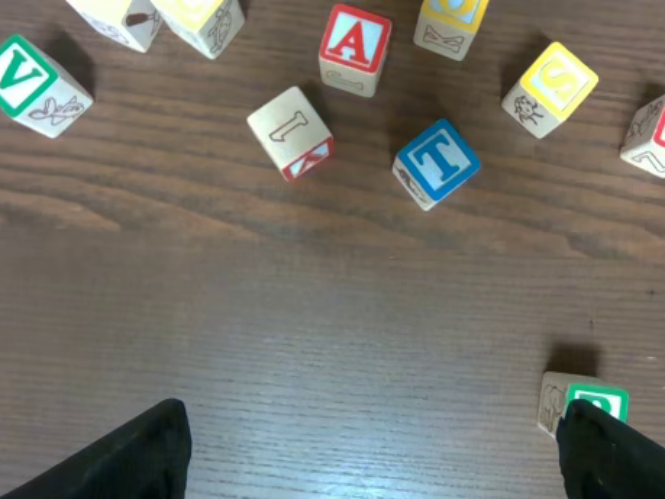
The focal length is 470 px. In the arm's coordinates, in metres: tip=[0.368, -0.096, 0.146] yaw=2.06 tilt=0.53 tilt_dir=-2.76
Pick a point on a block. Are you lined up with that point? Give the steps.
Block: at (34, 89)
Going straight down, the gripper lands at: (349, 345)
Error right in the picture ~ -0.150 m
Error up in the picture ~ 0.119 m
Picture right, in the arm's axes = (cos(yaw), sin(yaw)) = (cos(2.06), sin(2.06)) = (-0.470, 0.883)
Picture up, in the arm's axes = (-sin(yaw), cos(yaw)) = (-0.883, -0.470)
Move = error right * picture right + error up * picture up = -0.150 * (-0.470, 0.883) + 0.119 * (-0.883, -0.470) = (-0.035, -0.188) m
Goal = tip + move = (0.368, -0.096) + (-0.035, -0.188) = (0.333, -0.284) m
Distance to move = sqrt((-0.035)**2 + (-0.188)**2) = 0.191 m
Lined up (within 0.02 m)? 0.191 >= 0.02, so no
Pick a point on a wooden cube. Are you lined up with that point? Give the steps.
Wooden cube: at (435, 166)
Going straight down, the gripper lands at: (349, 345)
Error right in the picture ~ 0.039 m
Error up in the picture ~ 0.088 m
Picture right, in the arm's axes = (cos(yaw), sin(yaw)) = (cos(2.06), sin(2.06)) = (-0.470, 0.883)
Picture up, in the arm's axes = (-sin(yaw), cos(yaw)) = (-0.883, -0.470)
Move = error right * picture right + error up * picture up = 0.039 * (-0.470, 0.883) + 0.088 * (-0.883, -0.470) = (-0.096, -0.007) m
Goal = tip + move = (0.368, -0.096) + (-0.096, -0.007) = (0.272, -0.103) m
Distance to move = sqrt((-0.096)**2 + (-0.007)**2) = 0.096 m
Lined up (within 0.02 m)? 0.096 >= 0.02, so no
